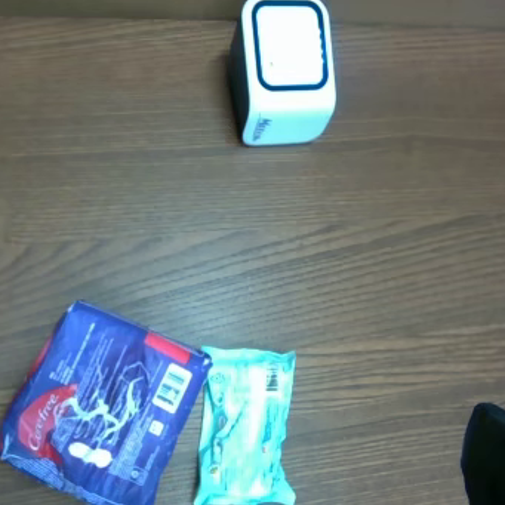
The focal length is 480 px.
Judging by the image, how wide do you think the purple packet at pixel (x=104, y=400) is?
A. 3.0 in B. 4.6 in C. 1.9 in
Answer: B
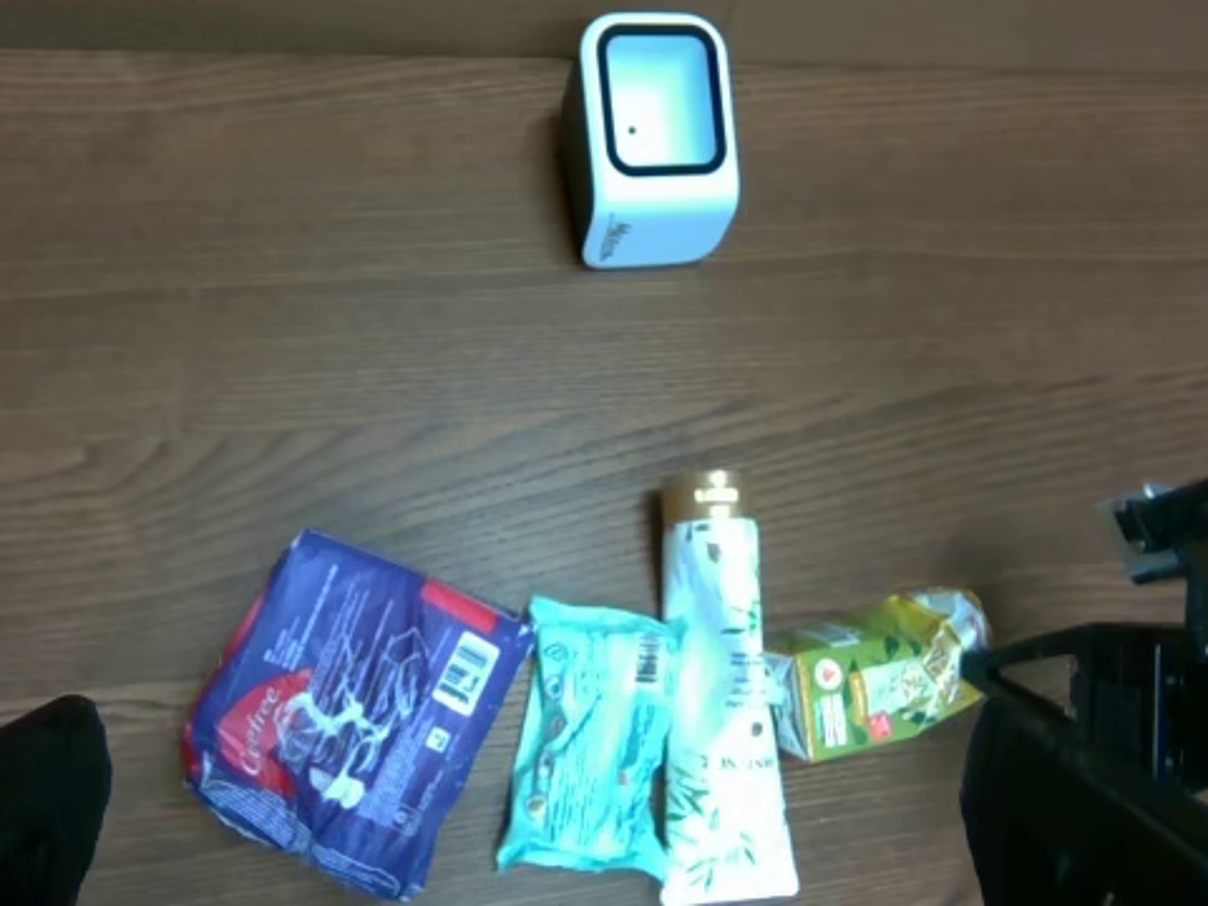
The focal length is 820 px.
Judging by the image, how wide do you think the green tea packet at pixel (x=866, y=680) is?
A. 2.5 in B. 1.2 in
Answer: A
